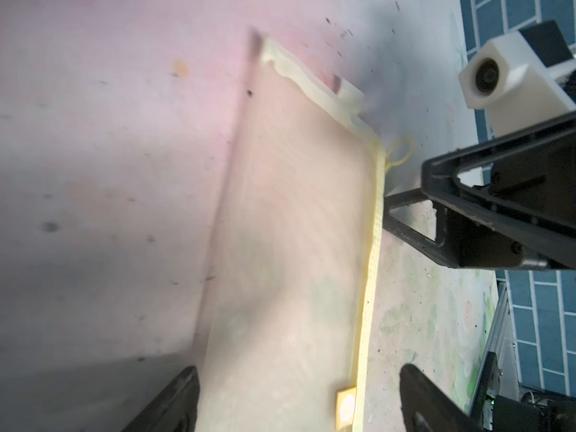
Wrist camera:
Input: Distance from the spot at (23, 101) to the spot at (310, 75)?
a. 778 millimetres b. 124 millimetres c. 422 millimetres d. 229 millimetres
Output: b
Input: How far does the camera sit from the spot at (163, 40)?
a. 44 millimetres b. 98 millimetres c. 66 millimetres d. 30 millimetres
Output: b
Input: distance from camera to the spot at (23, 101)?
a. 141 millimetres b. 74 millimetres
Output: b
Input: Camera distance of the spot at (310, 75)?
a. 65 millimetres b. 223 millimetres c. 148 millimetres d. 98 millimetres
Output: c
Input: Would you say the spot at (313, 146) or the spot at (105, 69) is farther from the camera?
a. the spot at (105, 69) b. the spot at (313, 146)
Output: b
